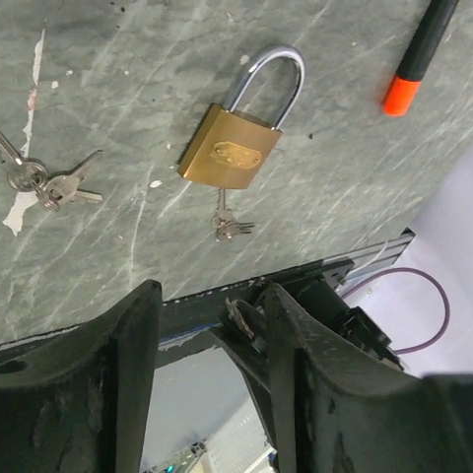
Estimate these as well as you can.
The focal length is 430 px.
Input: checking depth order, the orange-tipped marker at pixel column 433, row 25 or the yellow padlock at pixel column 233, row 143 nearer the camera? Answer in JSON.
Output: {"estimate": "yellow padlock"}
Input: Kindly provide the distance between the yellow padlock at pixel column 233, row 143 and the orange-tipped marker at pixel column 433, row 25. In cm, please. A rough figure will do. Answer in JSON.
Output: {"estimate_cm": 19}
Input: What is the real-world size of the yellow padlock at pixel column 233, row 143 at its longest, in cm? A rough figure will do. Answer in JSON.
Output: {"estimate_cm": 10}
